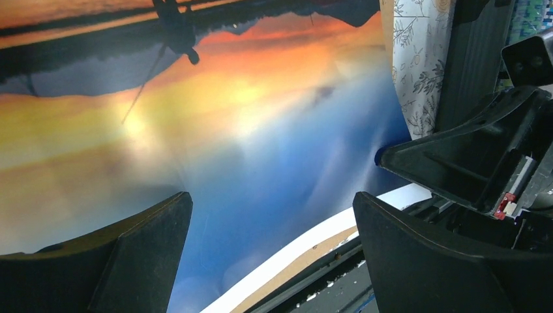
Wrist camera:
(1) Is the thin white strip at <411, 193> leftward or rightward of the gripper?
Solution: right
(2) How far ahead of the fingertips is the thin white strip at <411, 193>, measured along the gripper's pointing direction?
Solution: 97 millimetres
